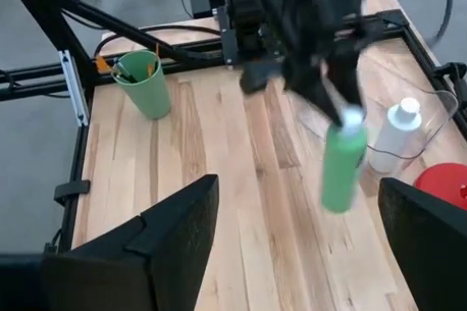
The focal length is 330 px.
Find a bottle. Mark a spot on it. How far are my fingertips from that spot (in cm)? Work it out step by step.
Where the fingertips would meet: pixel (301, 189), depth ≈ 10.9 cm
Bottle: pixel (345, 152), depth ≈ 38.3 cm
Forward = object depth - fingertip depth = 38.3 - 10.9 = 27.4 cm
Right of the fingertips ≈ 7.7 cm
Down from the fingertips ≈ 0.4 cm
Total distance = sqrt(forward^2 + right^2 + down^2) = sqrt(27.4^2 + 7.7^2 + 0.4^2) = 28.5 cm
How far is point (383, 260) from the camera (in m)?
0.510
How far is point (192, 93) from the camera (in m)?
0.717
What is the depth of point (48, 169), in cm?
156.8
